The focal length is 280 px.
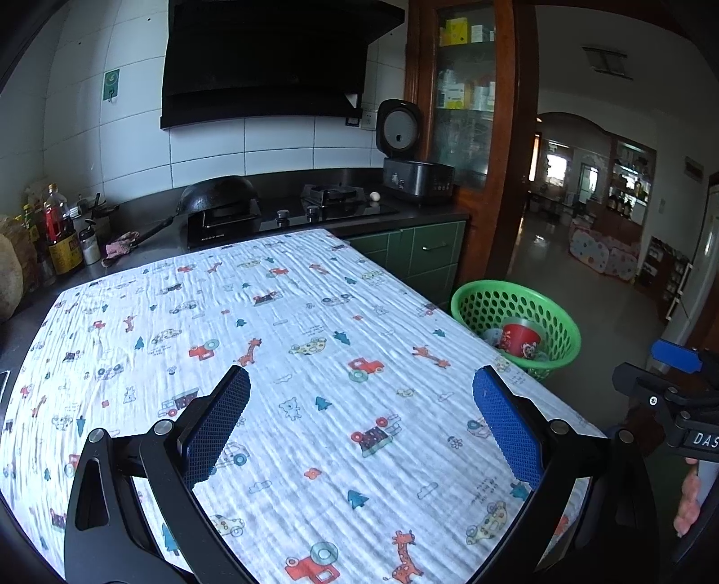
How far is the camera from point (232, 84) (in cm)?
75.2

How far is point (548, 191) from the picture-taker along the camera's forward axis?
4625mm

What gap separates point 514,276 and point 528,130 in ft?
5.66

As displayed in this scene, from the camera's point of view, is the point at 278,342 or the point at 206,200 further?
the point at 206,200

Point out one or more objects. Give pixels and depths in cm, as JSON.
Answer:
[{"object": "printed cloth", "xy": [288, 360], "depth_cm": 32.0}]

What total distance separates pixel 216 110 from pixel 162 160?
298 mm

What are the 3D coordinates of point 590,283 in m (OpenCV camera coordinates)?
(2.659, -0.076, 2.428)

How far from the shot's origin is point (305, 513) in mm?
164

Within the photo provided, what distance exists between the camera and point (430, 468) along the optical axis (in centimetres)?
20.6

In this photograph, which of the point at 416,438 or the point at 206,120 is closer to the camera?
the point at 416,438

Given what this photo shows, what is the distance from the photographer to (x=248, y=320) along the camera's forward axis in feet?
1.25

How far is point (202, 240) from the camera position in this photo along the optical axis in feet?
2.26

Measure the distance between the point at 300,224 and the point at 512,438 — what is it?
32.23 inches

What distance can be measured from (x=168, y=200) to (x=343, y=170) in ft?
2.75

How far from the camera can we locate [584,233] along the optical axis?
2.86m

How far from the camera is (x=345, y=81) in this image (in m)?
0.98

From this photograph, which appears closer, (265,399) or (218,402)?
(218,402)

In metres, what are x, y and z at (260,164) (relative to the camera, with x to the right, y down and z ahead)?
(-0.446, -0.550, 1.072)
